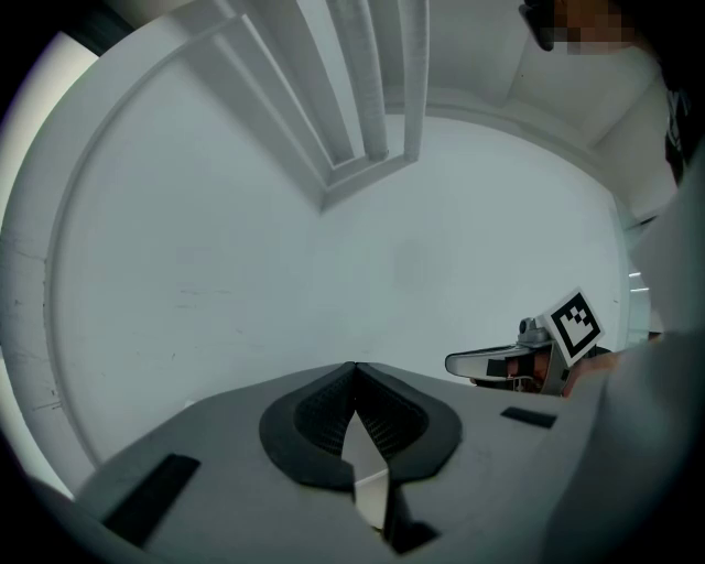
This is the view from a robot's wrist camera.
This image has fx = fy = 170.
Could you estimate how far pixel [420, 360] is from the camera? I need it in centimetres.
70.1 centimeters.

Please tell me the depth of pixel [283, 355] as seen from the camera. I need it in centimetres.
75.3 centimeters.

Is pixel [243, 240] nearer to the camera than pixel [427, 410], or the other way round?
Pixel [427, 410].

In this picture, how far from the camera is pixel [447, 349]? I need it in centimetres.
67.8 centimeters.

Would you say pixel [358, 334] lies more than 40 centimeters from where the camera is?
Yes.

Estimate depth: pixel [388, 236]. I need it in centimetres.
81.5 centimeters.

Judging from the image, how far is pixel [427, 410] from pixel [420, 360]? I need it in centimetres.
78.2 centimeters.

In three-dimensional space, how far apart are pixel [388, 236] and pixel [243, 240]? I need it in centimetres.
63.8 centimeters.

